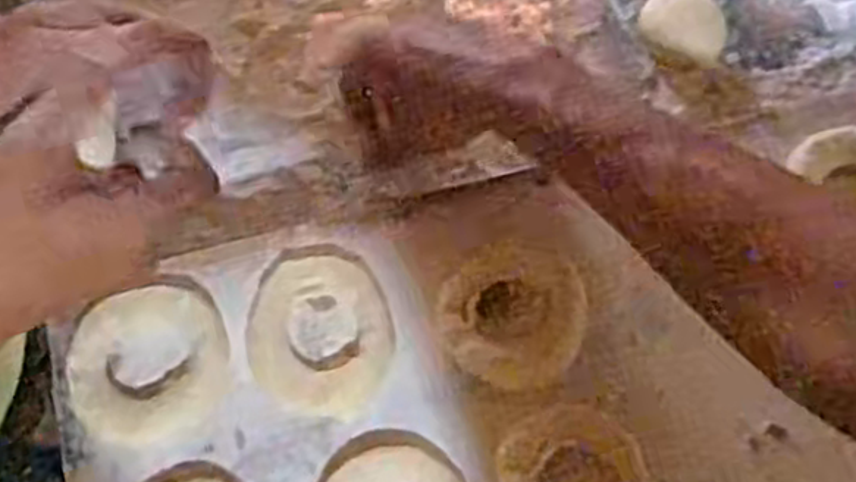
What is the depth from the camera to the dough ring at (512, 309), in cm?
52.8
